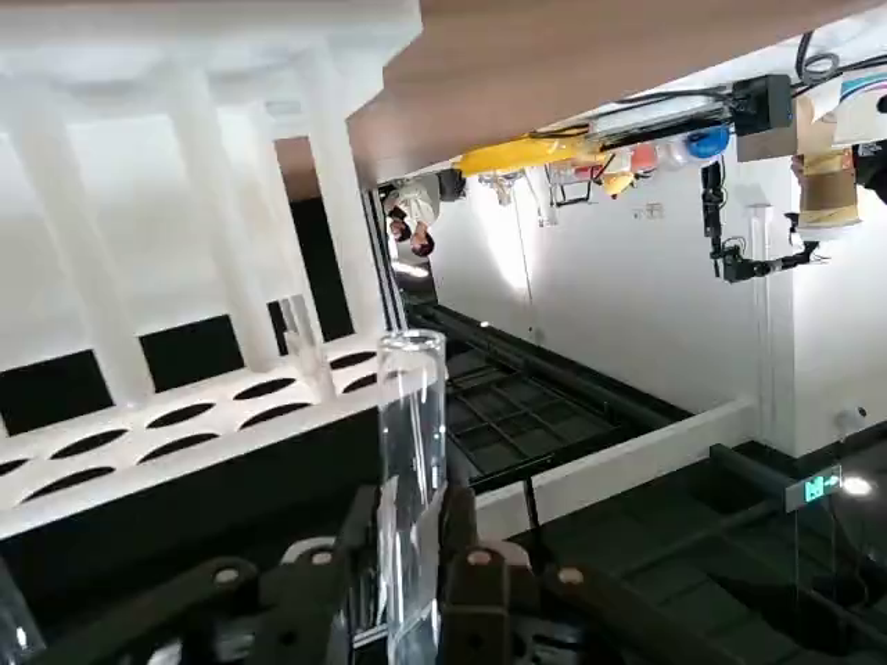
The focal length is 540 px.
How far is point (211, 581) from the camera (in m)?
0.100
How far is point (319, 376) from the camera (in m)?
0.160
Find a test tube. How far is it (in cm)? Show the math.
Pixel: (410, 353)
Endpoints: (381, 497), (442, 497)
Apparent size = 442 - 381 = 61 px
True size ≈ 1.6 cm
Depth = focal length · true size / apparent size = 540 · 1.6 / 61 = 14.2 cm
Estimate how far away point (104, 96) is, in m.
0.113
